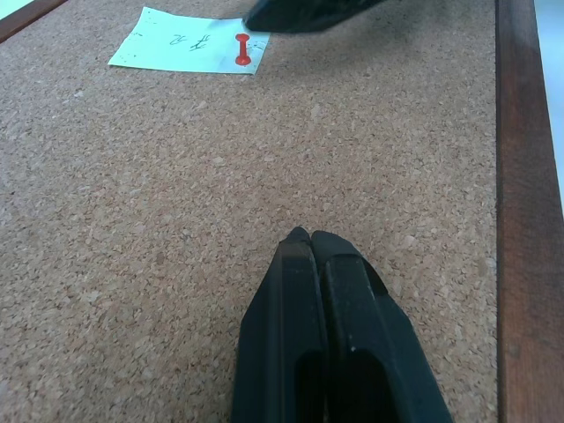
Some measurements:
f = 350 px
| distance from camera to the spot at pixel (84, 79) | 16.7 centimeters. |
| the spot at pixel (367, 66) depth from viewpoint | 16.1 centimeters. |
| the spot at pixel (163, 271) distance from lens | 10.3 centimeters. |
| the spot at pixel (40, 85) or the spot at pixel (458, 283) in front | The spot at pixel (458, 283). |
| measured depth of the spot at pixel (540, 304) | 9.1 centimeters. |
